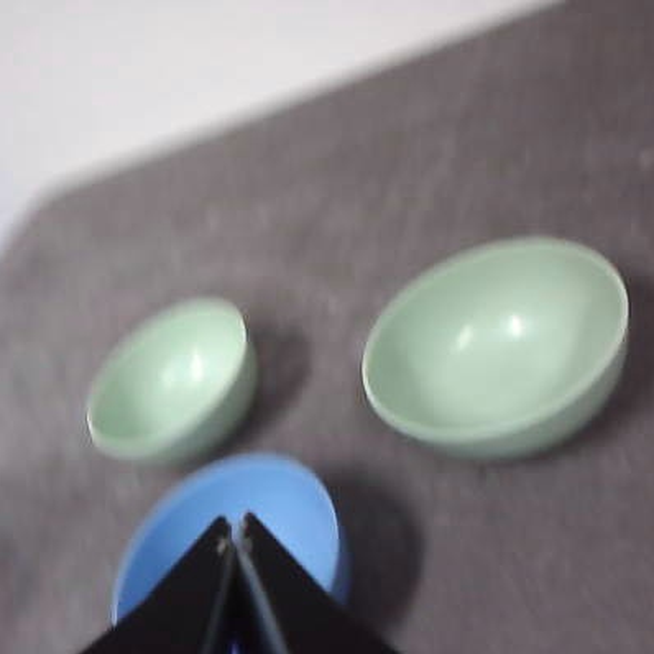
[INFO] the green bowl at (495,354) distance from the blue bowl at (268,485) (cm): 15.8
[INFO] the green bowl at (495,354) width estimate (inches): 5.5
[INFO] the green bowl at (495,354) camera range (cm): 44.6
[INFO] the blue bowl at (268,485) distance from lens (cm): 42.5
